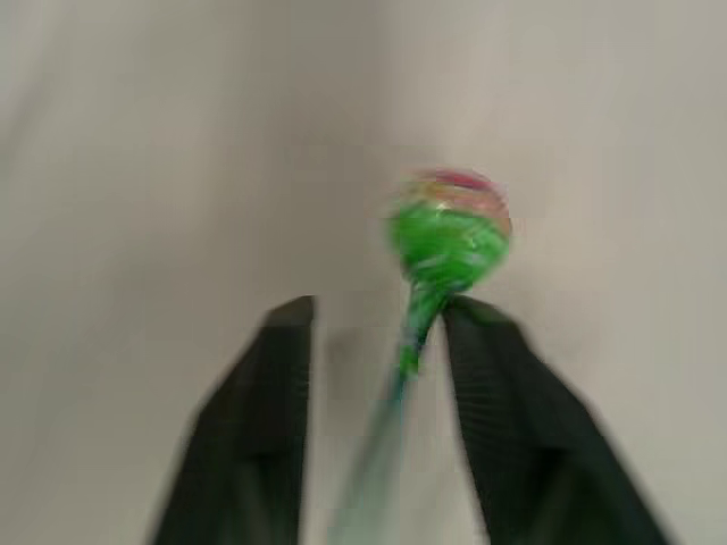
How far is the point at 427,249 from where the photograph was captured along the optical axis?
93mm

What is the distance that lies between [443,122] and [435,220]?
59 mm

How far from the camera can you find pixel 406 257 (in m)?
0.095

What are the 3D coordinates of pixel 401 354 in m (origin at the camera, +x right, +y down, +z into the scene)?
(0.009, 0.018, 0.096)

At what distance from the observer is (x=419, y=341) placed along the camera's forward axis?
0.315 ft

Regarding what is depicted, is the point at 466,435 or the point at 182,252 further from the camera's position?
the point at 182,252

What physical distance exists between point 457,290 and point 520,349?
25mm

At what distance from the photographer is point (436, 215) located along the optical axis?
91 mm

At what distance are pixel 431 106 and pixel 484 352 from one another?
92 mm

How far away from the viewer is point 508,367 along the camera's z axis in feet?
0.228

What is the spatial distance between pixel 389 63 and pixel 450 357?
0.100 meters

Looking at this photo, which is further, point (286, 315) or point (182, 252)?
point (182, 252)

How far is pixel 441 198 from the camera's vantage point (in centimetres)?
9.2

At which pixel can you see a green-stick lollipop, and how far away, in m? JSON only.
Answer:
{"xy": [444, 232], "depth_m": 0.092}

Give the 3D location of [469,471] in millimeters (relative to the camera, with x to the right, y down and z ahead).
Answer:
(20, 37, 81)

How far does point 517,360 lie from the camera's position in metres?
0.071

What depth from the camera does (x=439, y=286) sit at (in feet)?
0.310
